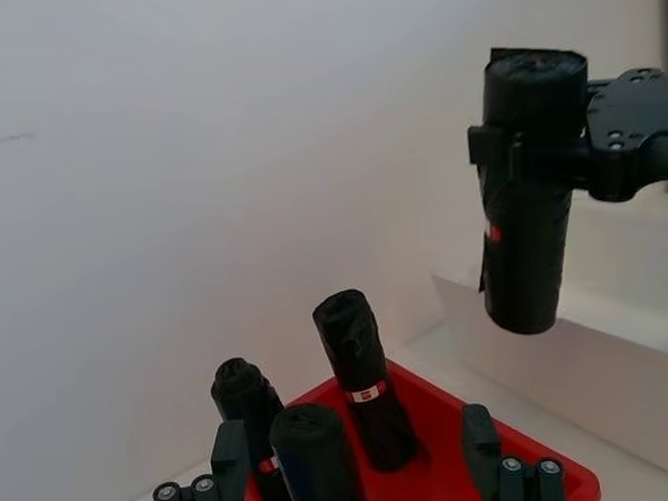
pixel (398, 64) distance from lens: 0.574 metres
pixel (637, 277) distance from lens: 0.540 metres
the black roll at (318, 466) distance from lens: 0.274 metres
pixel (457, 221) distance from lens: 0.649 metres
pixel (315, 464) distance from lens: 0.274 metres
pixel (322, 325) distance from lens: 0.396 metres
